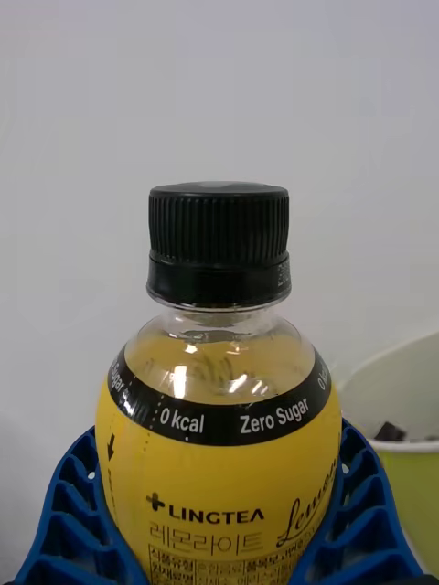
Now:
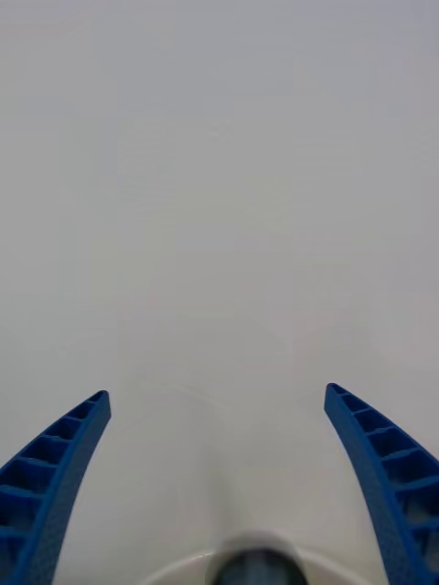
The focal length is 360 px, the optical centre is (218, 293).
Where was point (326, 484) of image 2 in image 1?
out of view
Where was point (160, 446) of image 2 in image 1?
[354, 278]
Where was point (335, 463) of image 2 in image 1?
out of view
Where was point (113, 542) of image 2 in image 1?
[333, 349]
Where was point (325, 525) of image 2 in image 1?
out of view
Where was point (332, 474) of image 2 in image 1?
out of view
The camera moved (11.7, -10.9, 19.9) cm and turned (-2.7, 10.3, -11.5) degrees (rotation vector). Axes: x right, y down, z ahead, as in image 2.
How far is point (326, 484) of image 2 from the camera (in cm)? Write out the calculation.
In image 1: out of view, so can't triangulate
Depth ≈ 21.1 cm
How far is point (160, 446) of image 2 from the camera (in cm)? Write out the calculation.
In image 1: (354, 278)
Lens distortion: small
Corrected for the turn = (354, 278) rotated by (2.7, -10.3, 11.5) degrees = (286, 282)
Parallax in y = 282 − 446 = -164 px
Pixels from centre = 282 − 293 = -11 px
Depth = (focal length × move down − pixels from centre × move ahead) ÷ parallax = (360 × (-10.9) − (-11) × 19.9) ÷ (-164) = (-3924 − (-218.9)) ÷ (-164) = -3705.1 ÷ (-164) = 22.6 cm
